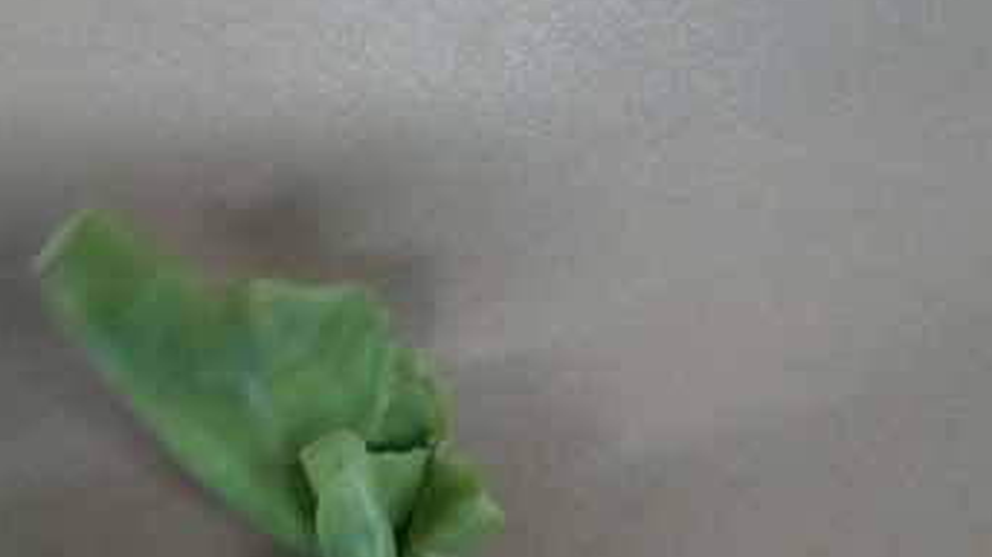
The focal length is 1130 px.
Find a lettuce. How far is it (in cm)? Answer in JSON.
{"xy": [279, 390], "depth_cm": 14.6}
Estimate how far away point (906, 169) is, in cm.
17.3
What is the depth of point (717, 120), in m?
0.17
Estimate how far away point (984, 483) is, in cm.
17.9
